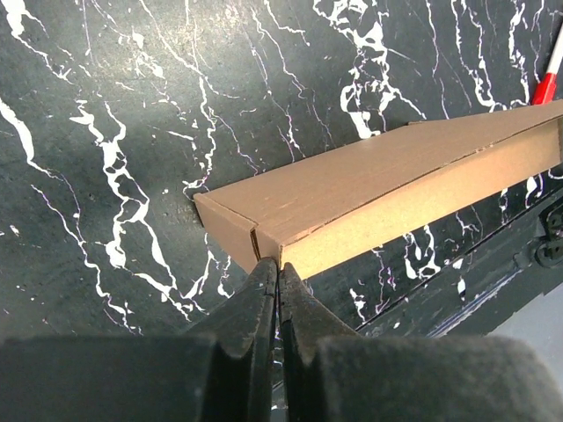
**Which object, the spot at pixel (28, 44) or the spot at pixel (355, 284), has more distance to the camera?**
the spot at pixel (355, 284)

